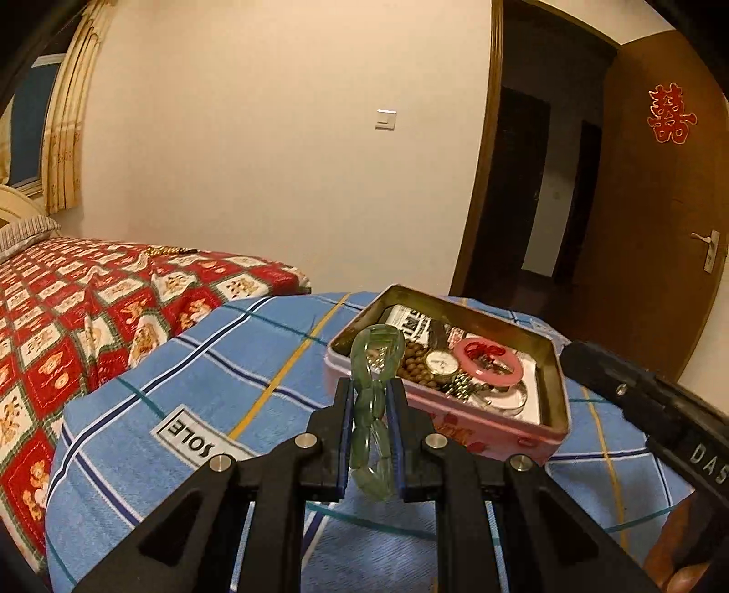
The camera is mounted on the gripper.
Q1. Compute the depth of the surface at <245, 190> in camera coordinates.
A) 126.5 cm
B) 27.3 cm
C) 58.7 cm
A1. A)

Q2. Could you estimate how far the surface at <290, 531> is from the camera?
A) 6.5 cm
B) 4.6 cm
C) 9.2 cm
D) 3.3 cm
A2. B)

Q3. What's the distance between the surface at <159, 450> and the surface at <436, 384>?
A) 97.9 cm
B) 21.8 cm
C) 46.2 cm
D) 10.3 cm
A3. B)

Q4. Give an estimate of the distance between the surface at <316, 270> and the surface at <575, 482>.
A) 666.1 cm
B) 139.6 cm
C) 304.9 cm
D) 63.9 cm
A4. B)

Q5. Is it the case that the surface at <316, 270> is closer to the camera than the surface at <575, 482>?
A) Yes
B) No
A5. B)

